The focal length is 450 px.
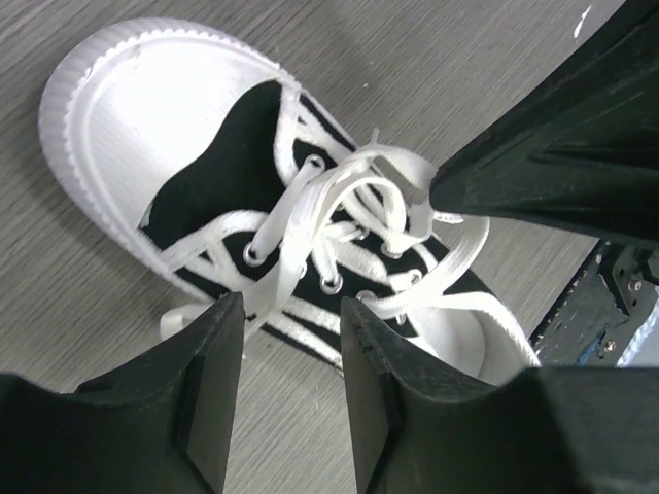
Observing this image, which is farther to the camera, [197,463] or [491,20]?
[491,20]

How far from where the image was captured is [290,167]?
162 mm

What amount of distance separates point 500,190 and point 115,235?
0.425 ft

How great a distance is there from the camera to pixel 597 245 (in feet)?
1.223

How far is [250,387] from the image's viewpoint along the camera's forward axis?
22.1cm

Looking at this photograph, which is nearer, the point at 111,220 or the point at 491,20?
the point at 111,220

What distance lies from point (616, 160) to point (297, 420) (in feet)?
0.617

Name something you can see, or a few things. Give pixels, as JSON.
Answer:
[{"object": "laces", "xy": [324, 207]}]

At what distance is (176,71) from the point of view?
14.2 cm

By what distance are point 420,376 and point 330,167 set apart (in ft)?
0.350

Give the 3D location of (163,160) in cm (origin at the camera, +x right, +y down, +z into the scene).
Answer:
(-5.5, -2.9, 14.3)

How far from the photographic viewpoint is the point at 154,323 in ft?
0.622

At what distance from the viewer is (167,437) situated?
6.1 centimetres

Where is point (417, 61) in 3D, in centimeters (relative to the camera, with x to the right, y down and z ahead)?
(4.7, -10.0, 24.4)

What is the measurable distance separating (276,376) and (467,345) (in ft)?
0.329

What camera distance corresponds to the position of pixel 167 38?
14.0 centimetres

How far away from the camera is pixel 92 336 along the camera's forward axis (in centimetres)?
17.6

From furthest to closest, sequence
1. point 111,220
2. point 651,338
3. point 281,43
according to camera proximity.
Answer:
point 651,338 > point 281,43 > point 111,220
